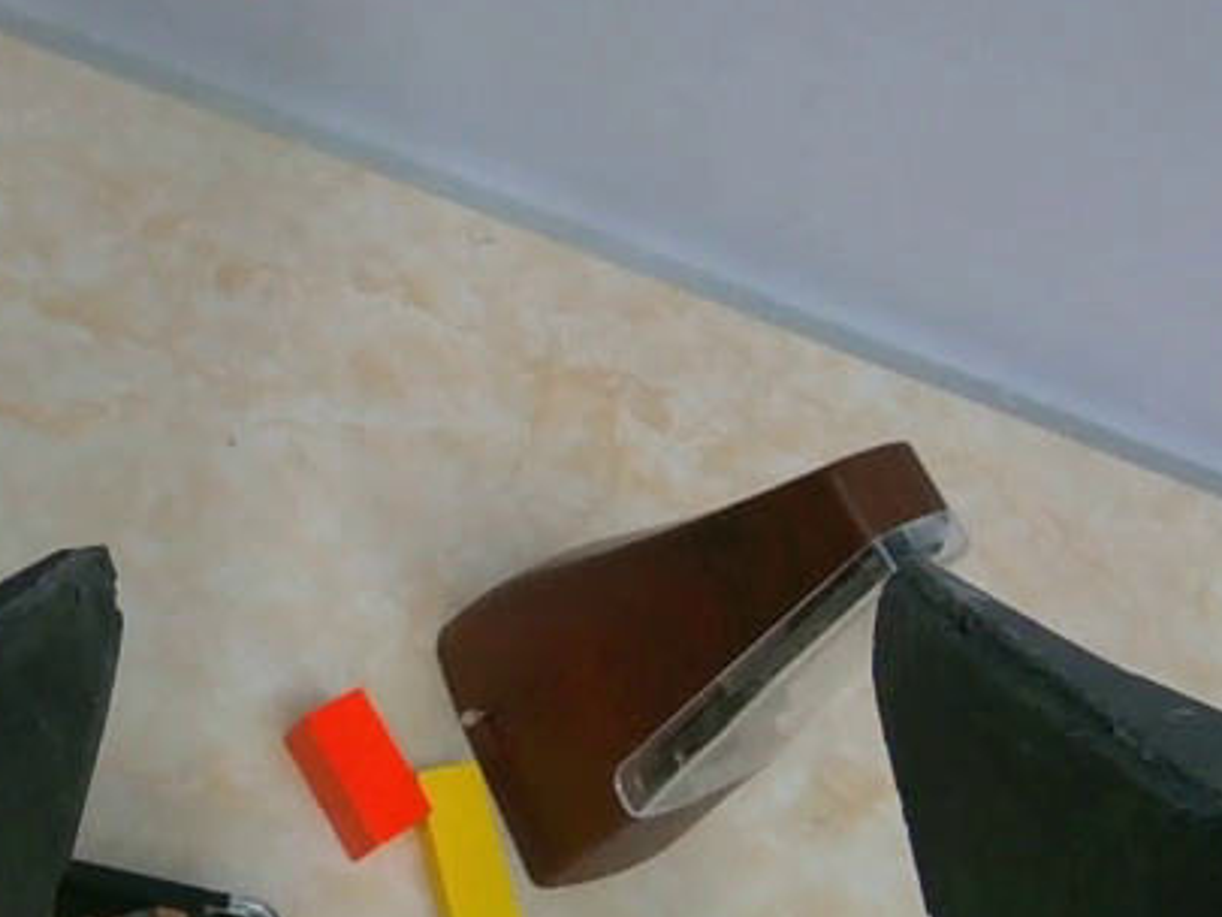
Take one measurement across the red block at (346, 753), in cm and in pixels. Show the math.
Real size ≈ 4.9 cm
Edges: (320, 707), (394, 836)
Size in pixels = √((394 − 320)² + (836 − 707)²) = 149 px
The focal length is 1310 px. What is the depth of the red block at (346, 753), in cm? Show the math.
Distance from the camera = focal length × real size ÷ size in pixels = 1310 × 4.9 ÷ 149 = 43.1 cm
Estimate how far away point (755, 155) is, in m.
0.651
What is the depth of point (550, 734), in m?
0.454
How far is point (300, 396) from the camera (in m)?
0.542
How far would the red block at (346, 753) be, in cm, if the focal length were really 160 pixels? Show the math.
Distance from the camera = focal length × real size ÷ size in pixels = 160 × 4.9 ÷ 149 = 5.3 cm
